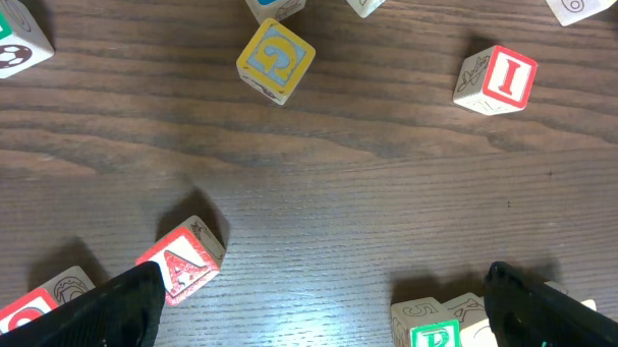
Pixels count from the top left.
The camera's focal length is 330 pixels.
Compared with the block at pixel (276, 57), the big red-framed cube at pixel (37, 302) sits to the left in the photo.
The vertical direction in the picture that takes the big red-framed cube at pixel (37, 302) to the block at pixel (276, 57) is up.
